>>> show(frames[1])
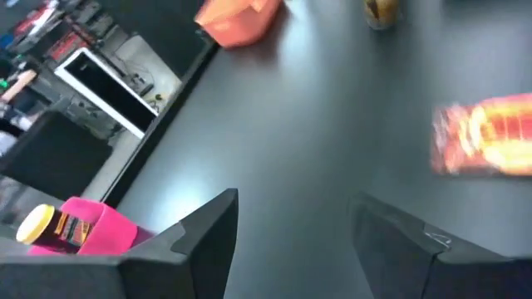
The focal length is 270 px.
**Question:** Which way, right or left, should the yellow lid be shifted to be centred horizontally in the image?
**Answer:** right

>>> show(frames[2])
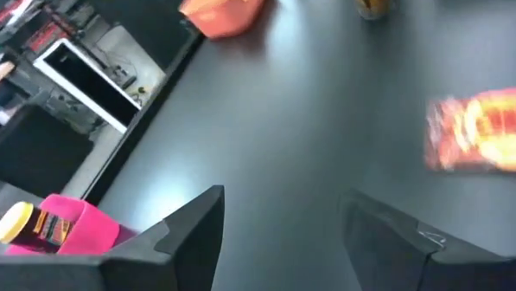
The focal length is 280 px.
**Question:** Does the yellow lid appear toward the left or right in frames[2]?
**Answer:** left

